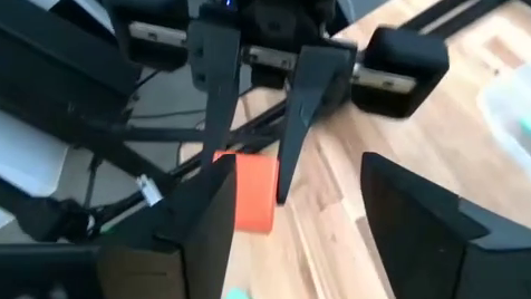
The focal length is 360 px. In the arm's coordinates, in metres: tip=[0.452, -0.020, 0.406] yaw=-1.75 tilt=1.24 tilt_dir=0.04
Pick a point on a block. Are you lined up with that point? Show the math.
Block: at (253, 193)
Where the gripper would land if lowered vertically: below the image
Offset right in the image ≈ -0.044 m
Offset up in the image ≈ 0.026 m
Image right, in the arm's axes = (cos(yaw), sin(yaw)) = (cos(-1.75), sin(-1.75)) = (-0.178, -0.984)
Image up, in the arm's axes = (-sin(yaw), cos(yaw)) = (0.984, -0.178)
Move = offset right * image right + offset up * image up = -0.044 * (-0.178, -0.984) + 0.026 * (0.984, -0.178) = (0.033, 0.039) m
New position = tip + move = (0.452, -0.020) + (0.033, 0.039) = (0.485, 0.019) m
Length of the move = sqrt(0.033^2 + 0.039^2) = 0.051 m
Lined up (within 0.02 m)? 0.051 >= 0.02, so no
